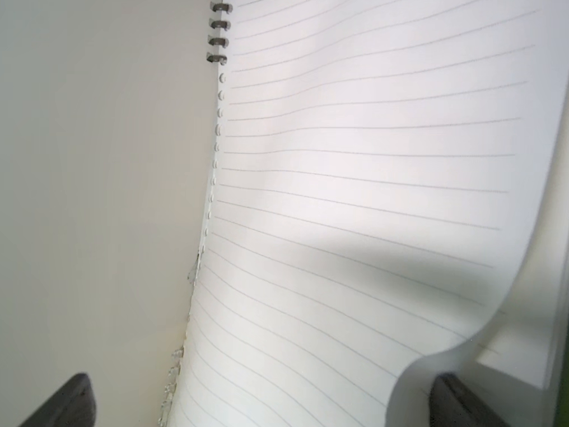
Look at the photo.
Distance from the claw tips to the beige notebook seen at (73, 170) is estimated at 127 millimeters.
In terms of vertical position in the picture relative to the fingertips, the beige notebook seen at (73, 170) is further up.
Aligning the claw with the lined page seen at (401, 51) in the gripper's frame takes 51 millimeters to the right and 67 millimeters up.
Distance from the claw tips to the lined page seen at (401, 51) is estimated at 114 millimeters.
